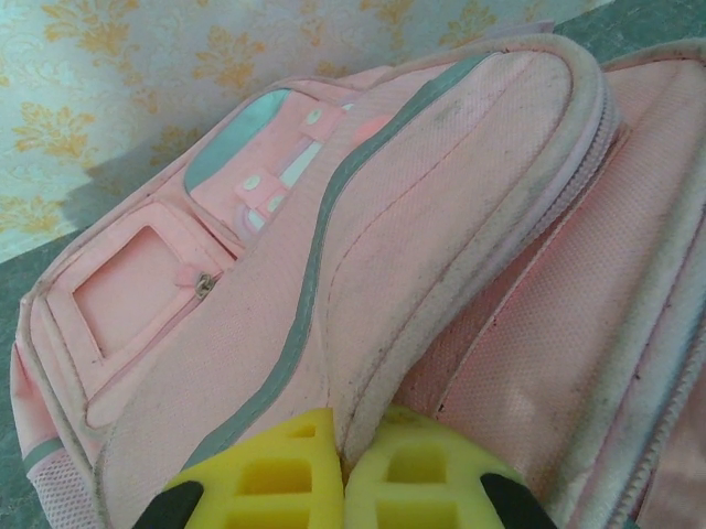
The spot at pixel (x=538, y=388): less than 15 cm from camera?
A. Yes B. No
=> A.
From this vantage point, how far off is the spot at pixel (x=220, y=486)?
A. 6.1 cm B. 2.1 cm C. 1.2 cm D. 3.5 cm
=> A.
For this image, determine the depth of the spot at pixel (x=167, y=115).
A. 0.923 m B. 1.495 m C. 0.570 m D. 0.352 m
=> D.
